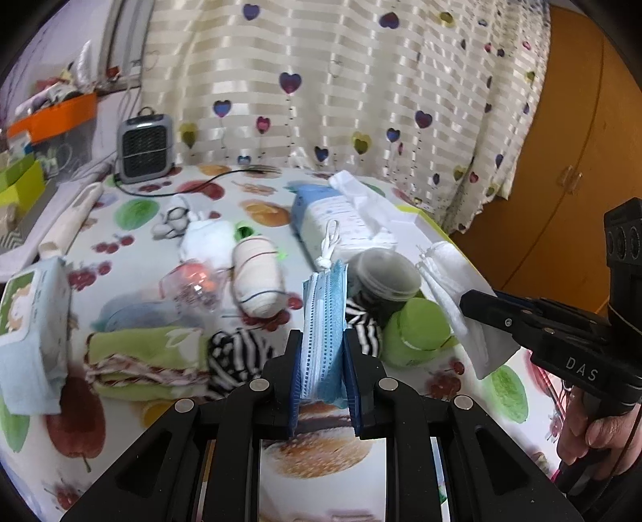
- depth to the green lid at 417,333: 19.2 cm
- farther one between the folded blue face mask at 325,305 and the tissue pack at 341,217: the tissue pack
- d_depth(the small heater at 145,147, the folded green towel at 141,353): 19.3 cm
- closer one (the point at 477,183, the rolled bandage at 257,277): the rolled bandage at 257,277
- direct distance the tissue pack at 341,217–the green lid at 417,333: 15.4 cm
